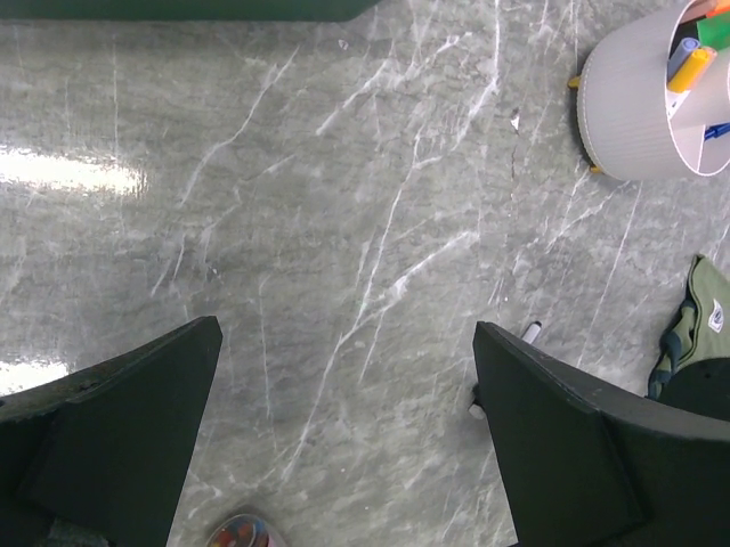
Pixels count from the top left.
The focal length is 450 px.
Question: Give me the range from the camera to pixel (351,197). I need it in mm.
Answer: About 325 millimetres

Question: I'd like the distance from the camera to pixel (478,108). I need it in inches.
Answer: About 14.8 inches

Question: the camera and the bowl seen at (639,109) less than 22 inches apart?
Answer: Yes

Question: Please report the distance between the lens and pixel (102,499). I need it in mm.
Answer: About 84 millimetres

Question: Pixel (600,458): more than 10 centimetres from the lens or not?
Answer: No

